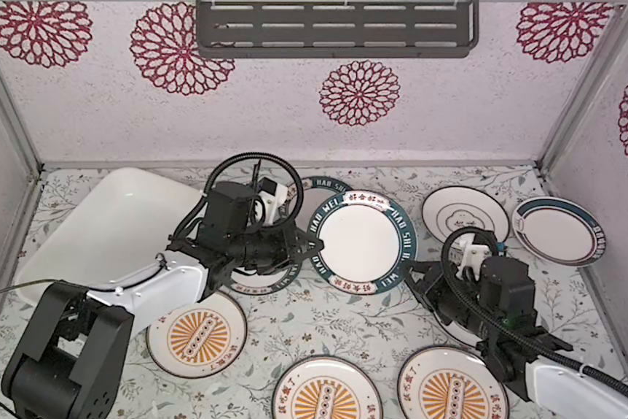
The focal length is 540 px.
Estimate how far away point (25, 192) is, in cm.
126.5
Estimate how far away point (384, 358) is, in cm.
94.3
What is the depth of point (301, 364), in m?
0.922
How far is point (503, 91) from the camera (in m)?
1.154
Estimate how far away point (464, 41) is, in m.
0.956
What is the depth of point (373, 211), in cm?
91.2
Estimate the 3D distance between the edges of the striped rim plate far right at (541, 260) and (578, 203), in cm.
17.2
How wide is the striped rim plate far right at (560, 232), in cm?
18.1
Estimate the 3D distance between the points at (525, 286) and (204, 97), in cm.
75.3
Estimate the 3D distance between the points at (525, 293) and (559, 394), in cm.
12.5
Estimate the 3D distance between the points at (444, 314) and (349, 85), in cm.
55.6
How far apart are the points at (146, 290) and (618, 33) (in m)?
0.986
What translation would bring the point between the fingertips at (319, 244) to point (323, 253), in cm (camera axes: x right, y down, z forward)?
0.6, 1.4, -1.1
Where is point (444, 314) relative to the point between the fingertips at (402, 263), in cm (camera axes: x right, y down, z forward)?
4.0, 6.7, -8.5
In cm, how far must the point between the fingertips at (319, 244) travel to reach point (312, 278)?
17.0
